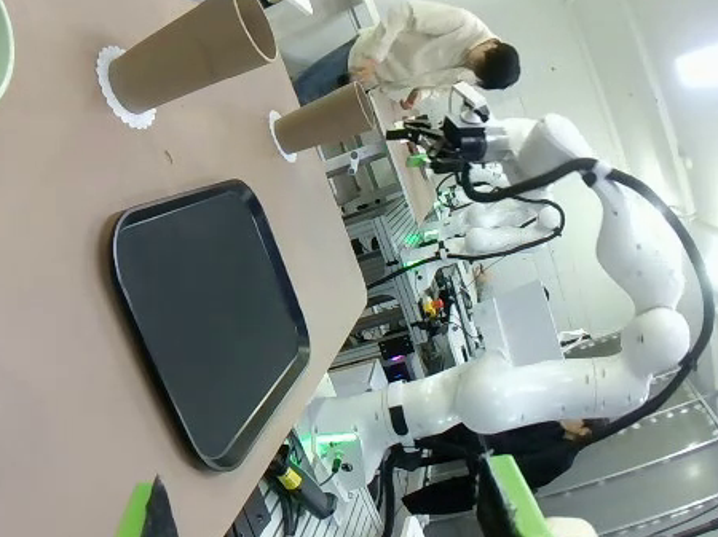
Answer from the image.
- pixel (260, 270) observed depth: 2.4 feet
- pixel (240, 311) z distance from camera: 2.1 feet
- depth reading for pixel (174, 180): 1.9 feet
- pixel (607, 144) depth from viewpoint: 15.9 feet
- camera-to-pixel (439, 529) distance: 12.6 feet
